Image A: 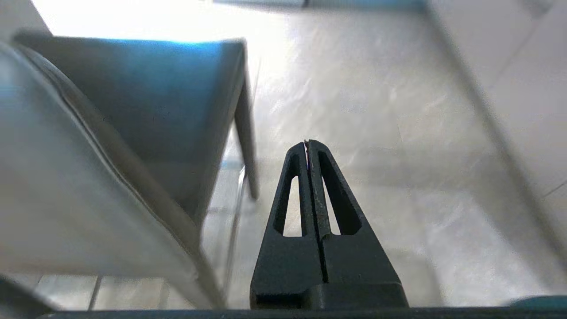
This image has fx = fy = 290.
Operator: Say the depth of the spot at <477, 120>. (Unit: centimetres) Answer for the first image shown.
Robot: That's 122.7 cm.
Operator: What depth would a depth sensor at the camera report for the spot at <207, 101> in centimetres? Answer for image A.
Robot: 41.6 cm.
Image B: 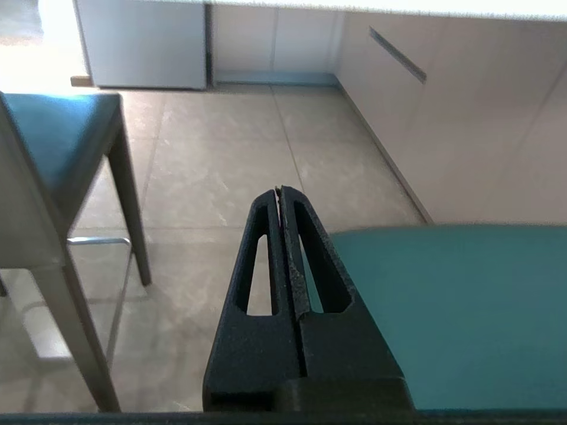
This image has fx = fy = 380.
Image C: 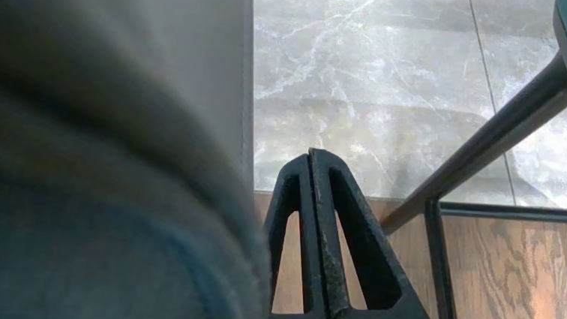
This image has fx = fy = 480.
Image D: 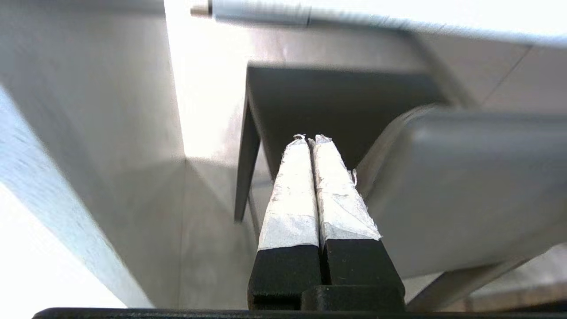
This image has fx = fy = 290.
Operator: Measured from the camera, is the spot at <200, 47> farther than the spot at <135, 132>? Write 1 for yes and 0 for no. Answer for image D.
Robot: 1
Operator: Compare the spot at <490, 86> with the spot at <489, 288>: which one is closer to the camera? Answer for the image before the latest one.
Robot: The spot at <489, 288>, I think.
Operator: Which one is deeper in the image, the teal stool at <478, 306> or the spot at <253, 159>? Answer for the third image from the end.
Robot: The spot at <253, 159> is further.
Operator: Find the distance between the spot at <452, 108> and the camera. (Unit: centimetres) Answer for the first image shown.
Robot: I'd say 127.1 cm.
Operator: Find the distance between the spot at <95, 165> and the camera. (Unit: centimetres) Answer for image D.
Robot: Around 25.8 cm.
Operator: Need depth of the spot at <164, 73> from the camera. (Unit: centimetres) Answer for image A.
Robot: I'd say 45.1 cm.
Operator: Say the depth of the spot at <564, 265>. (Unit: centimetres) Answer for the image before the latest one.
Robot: I'd estimate 85.8 cm.
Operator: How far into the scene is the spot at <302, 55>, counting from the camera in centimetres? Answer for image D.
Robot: It's about 173.8 cm away.
